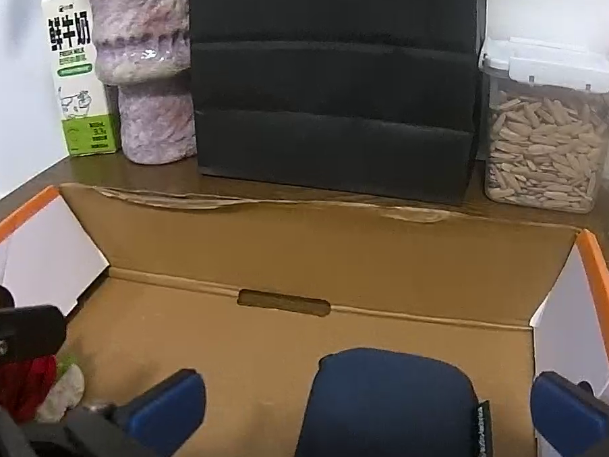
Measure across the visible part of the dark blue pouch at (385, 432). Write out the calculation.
Real span: about 7.2 cm
Opposite edges: (301, 428), (491, 438)
Span in the image = sqrt((491 - 301)^2 + (438 - 428)^2) = 190 px
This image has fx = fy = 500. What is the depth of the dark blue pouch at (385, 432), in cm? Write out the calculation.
Depth = focal length * real span / span in the image = 500 * 7.2 / 190 = 18.9 cm
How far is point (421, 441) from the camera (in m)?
0.173
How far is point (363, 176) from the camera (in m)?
0.420
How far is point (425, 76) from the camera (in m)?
0.362
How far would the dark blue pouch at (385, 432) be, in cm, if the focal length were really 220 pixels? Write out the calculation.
Depth = focal length * real span / span in the image = 220 * 7.2 / 190 = 8.3 cm
